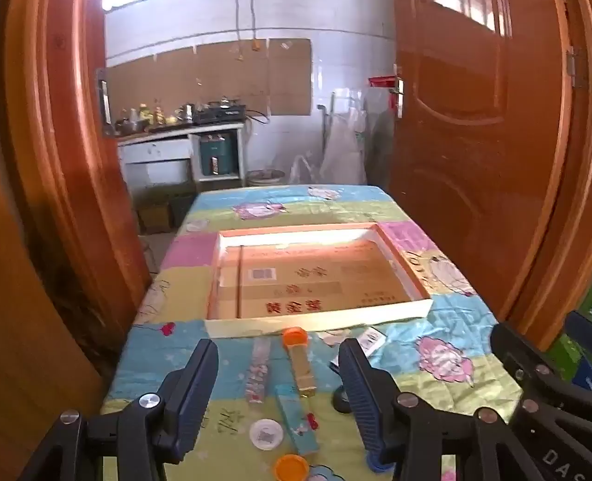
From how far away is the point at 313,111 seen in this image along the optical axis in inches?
83.75

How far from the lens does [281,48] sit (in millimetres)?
1859

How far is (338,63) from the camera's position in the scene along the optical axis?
6.419 feet

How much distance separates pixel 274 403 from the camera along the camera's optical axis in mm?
255

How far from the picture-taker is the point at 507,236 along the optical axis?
58.4cm

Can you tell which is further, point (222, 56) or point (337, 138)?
point (222, 56)

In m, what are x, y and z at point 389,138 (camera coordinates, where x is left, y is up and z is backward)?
(-0.598, 0.664, -1.673)

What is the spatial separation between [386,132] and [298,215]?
1368 mm

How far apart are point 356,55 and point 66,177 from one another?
2.358 m

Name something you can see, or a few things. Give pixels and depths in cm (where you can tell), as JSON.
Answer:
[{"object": "orange cap", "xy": [295, 336], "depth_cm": 32.4}, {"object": "white round lid", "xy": [266, 434], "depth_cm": 22.3}, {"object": "shallow cardboard tray", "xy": [314, 318], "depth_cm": 33.3}, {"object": "kitchen counter", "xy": [176, 133], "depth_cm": 160.0}, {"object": "blue box", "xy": [297, 420], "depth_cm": 23.0}, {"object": "clear packet", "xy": [258, 372]}]

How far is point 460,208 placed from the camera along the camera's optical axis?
0.781 m

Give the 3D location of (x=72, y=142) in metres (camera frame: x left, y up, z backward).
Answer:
(0.244, 0.119, -0.231)

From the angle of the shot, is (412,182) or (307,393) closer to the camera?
(307,393)

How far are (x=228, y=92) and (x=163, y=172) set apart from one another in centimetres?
80.6

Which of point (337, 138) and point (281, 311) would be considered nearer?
point (281, 311)

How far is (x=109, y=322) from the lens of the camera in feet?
0.985

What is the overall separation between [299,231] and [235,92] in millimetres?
1914

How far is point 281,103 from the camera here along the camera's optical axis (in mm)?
2073
